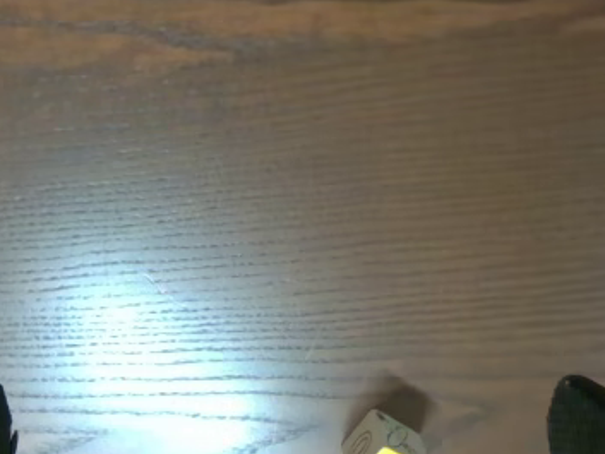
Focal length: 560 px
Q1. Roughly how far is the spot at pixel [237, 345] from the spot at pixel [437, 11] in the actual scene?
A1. About 0.175 meters

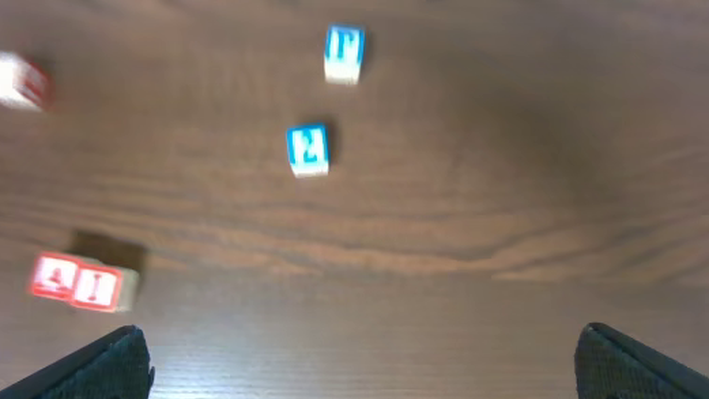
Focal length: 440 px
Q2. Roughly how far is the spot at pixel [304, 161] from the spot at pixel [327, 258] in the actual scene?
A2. About 0.080 meters

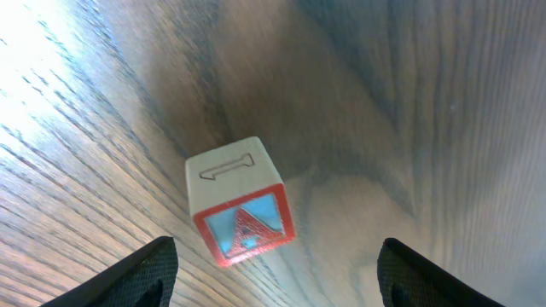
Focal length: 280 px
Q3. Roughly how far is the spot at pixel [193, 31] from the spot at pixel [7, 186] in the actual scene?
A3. About 0.078 meters

